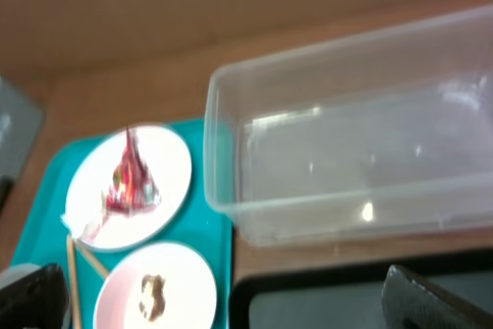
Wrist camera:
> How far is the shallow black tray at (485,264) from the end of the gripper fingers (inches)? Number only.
12.2
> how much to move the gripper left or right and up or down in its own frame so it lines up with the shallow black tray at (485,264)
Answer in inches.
right by 9.1; down by 5.2
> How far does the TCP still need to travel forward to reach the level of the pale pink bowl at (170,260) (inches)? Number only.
7.9
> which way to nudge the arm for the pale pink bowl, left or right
left
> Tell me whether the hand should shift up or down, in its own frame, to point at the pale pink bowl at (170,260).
down
